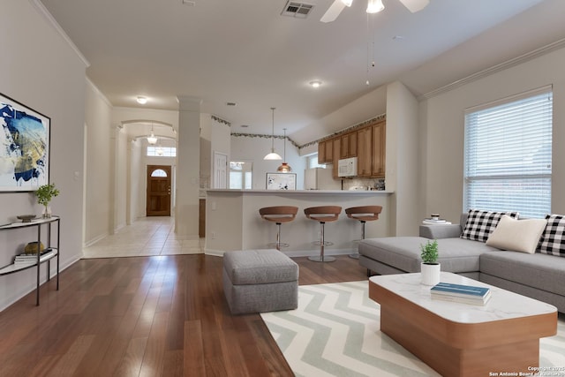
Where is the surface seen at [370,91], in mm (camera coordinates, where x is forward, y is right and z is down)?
(6066, 1659, -1834)

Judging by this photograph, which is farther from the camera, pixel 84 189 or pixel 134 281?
pixel 84 189

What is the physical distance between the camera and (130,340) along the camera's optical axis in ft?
7.45

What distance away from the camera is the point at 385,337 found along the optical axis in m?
2.34

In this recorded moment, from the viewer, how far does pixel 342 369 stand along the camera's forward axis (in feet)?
6.27

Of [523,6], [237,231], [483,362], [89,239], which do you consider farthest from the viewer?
[89,239]

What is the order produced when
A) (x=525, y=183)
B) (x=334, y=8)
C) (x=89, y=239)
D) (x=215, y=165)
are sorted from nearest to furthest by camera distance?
(x=334, y=8) → (x=525, y=183) → (x=89, y=239) → (x=215, y=165)

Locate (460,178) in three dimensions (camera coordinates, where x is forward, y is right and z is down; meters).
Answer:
(4.87, 2.70, -0.15)

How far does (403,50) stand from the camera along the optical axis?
4.34m

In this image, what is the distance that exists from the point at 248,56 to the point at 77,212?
330 cm

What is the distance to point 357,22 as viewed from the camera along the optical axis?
143 inches

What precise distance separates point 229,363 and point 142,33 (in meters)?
3.78

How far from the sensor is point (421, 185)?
5.59 meters

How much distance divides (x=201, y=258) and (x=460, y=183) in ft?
13.6

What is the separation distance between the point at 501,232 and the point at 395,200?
2112 mm

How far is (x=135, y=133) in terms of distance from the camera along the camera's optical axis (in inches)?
371

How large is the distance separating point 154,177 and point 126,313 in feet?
33.8

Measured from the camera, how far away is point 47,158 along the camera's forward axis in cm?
359

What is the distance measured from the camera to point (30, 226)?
3033 mm

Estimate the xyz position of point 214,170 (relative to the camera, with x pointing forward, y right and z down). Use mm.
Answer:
(8227, -1729, -452)

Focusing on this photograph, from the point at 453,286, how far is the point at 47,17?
4.62 m

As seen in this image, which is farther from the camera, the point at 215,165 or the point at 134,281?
the point at 215,165

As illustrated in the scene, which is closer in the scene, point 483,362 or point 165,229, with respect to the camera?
point 483,362
